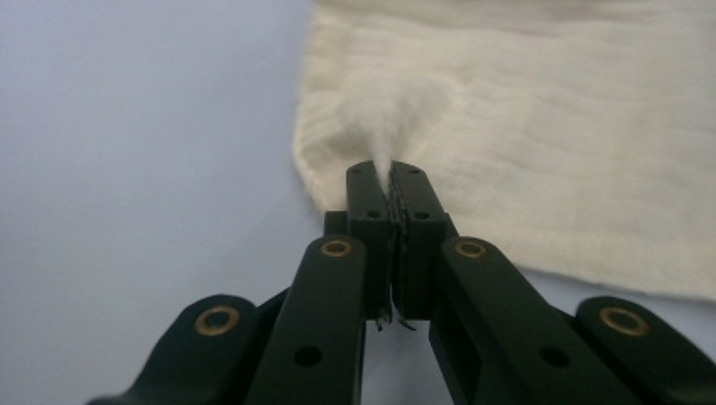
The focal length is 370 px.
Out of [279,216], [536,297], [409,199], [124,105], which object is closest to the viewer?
[536,297]

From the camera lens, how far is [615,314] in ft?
0.20

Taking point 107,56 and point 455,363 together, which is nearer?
point 455,363

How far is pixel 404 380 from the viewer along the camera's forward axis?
0.10 meters

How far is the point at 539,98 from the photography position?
0.12 meters

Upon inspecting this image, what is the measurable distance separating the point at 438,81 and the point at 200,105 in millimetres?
86

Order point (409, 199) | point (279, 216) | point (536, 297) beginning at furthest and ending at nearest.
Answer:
point (279, 216) > point (409, 199) > point (536, 297)

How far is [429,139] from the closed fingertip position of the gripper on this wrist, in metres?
0.03

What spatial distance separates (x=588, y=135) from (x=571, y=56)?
0.04 metres

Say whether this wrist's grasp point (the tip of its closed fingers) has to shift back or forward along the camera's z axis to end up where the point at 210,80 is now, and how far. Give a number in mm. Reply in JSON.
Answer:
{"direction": "forward", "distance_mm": 26}

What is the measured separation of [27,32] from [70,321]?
0.380 feet

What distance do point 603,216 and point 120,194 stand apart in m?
0.15

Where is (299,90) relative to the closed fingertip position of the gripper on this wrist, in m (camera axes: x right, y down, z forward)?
(-0.029, -0.039, 0.009)

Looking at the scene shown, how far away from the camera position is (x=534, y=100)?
4.73 inches

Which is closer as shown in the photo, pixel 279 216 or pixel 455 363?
pixel 455 363

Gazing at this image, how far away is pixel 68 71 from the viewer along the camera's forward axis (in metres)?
0.14

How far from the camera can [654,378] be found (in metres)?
0.05

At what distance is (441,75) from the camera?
4.88 inches

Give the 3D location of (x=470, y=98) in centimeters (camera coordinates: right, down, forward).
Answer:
(3.7, -3.4, 12.1)

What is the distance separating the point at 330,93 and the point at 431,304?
0.246 feet

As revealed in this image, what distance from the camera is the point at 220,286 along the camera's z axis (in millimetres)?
111

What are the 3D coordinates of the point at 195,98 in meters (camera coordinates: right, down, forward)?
(-0.060, -0.038, 0.135)

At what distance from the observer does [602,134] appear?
4.43 inches

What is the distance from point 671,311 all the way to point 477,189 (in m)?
0.06

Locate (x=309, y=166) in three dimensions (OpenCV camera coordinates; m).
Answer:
(-0.014, -0.011, 0.107)

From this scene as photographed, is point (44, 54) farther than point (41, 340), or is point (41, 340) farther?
point (44, 54)

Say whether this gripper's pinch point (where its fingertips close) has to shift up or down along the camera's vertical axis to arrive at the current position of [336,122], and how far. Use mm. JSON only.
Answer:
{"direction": "up", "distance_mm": 27}
